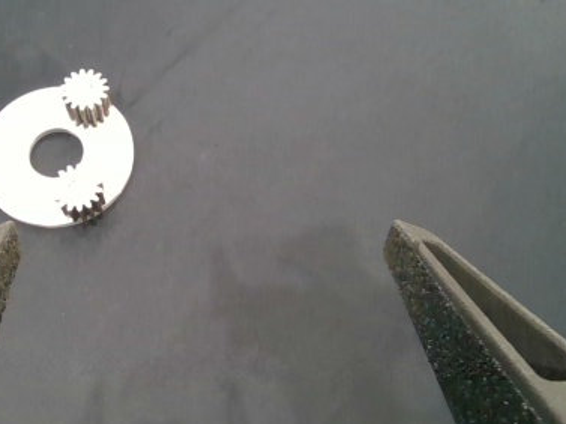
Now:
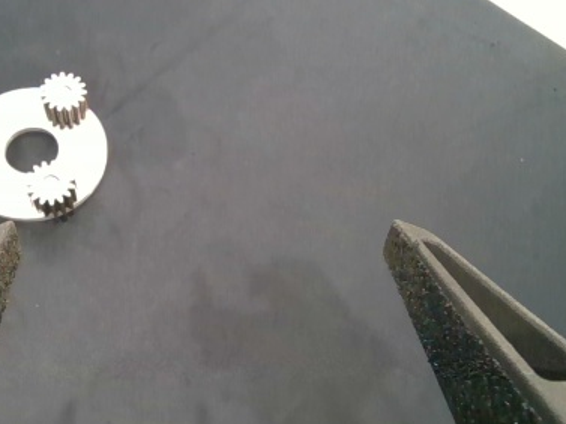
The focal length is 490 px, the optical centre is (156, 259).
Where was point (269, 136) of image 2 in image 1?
[297, 120]
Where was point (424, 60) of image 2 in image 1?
[465, 25]
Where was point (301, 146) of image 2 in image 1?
[331, 129]
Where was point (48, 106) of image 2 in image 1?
[70, 105]
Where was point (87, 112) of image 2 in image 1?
[111, 109]
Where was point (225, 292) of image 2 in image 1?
[257, 290]
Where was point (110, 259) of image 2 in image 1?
[135, 261]
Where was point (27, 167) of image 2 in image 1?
[53, 172]
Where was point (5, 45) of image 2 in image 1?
[16, 42]
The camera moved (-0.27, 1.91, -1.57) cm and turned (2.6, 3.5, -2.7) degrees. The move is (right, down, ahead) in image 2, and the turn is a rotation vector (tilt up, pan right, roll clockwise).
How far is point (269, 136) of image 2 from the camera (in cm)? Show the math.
In image 1: (297, 120)
Lens distortion: small
With the camera's turn undone = (297, 120) rotated by (-2.6, -3.5, 2.7) degrees = (269, 152)
Disparity in y = 152 - 136 = 16 px
Pixels from centre = 152 - 259 = -107 px
Depth = (focal length × move down - pixels from centre × move ahead) / disparity = (490 × 1.91 - (-107) × (-1.57)) / 16 = (935.9 - 167.99) / 16 = 767.91 / 16 = 48.0 cm
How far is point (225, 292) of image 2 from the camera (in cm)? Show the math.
In image 1: (257, 290)
Lens distortion: small
With the camera's turn undone = (257, 290) rotated by (-2.6, -3.5, 2.7) degrees = (224, 316)
Disparity in y = 316 - 292 = 24 px
Pixels from centre = 316 - 259 = 57 px
Depth = (focal length × move down - pixels from centre × move ahead) / disparity = (490 × 1.91 - 57 × (-1.57)) / 24 = (935.9 - (-89.49)) / 24 = 1025.39 / 24 = 42.7 cm
